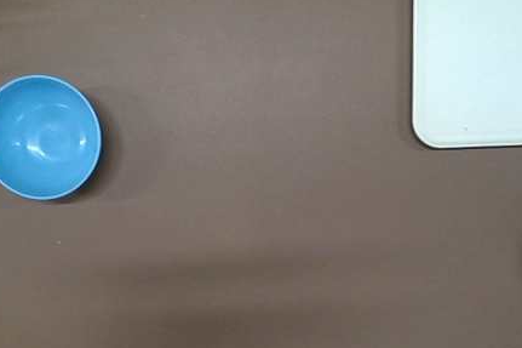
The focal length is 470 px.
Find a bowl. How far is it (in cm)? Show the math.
Pixel: (39, 126)
Opposite edges: (40, 75), (40, 199)
Size in pixels = 199 - 75 = 124 px
Physical size: about 13.5 cm
Distance from the camera = focal length * physical size / size in pixels = 470 * 13.5 / 124 = 51.2 cm
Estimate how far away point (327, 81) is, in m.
0.55
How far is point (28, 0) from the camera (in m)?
0.54
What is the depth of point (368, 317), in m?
0.57
